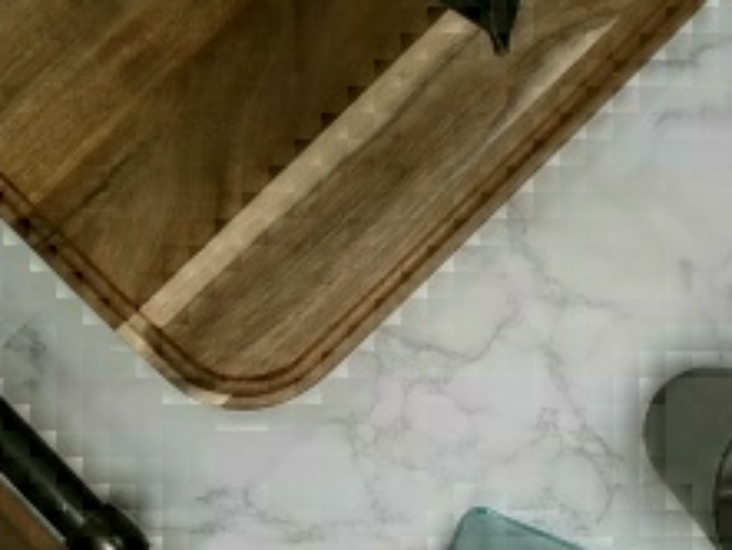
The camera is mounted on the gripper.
Does the cutting board @ (286, 97) sit beyond the 20cm mark from the camera? Yes or no?
=> Yes.
